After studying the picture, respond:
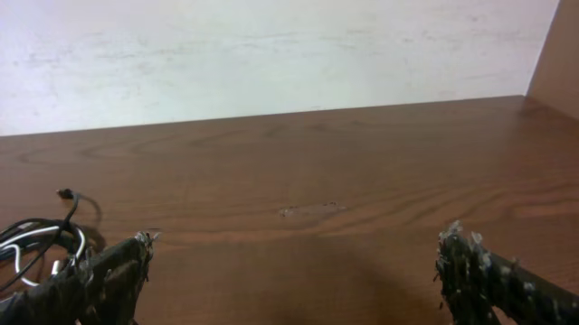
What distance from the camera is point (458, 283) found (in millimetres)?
81

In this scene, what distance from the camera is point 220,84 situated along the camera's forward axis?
573 millimetres

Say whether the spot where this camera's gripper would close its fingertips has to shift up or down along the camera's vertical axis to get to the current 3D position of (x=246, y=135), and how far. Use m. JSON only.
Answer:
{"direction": "up", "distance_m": 0.081}

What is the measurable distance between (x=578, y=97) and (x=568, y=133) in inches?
3.84

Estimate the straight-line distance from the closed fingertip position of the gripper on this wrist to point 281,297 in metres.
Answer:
0.190

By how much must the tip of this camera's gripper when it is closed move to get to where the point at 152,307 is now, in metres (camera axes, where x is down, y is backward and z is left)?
(0.098, -0.168, 0.121)

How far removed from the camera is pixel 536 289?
62mm

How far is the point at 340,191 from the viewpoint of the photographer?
38.3 centimetres

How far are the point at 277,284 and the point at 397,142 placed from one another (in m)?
0.321

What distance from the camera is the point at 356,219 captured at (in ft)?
1.114

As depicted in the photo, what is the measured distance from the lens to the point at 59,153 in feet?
1.723

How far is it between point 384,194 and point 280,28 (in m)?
0.351

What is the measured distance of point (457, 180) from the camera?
0.389 meters

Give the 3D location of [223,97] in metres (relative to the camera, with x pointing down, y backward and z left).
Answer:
(-0.129, -0.587, 0.126)

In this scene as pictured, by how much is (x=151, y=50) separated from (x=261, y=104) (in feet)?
0.734

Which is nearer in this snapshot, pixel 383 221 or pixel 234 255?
pixel 234 255

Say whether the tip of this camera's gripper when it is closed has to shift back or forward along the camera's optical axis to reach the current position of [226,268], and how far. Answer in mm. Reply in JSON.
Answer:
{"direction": "forward", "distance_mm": 199}

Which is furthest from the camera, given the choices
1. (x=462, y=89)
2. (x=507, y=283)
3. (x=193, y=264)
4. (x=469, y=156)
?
(x=462, y=89)

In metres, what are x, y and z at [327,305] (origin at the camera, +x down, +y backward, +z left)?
(0.125, -0.254, -0.035)

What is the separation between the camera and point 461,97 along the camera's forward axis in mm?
619

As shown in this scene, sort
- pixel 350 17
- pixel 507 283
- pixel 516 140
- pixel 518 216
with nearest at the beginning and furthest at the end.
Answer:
pixel 507 283 → pixel 518 216 → pixel 516 140 → pixel 350 17

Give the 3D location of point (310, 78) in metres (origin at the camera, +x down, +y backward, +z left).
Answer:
(-0.162, -0.578, -0.047)

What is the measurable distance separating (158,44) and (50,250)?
14.78 inches

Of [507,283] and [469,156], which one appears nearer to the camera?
[507,283]

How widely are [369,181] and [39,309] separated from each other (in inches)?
14.79

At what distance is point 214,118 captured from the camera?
0.610 meters
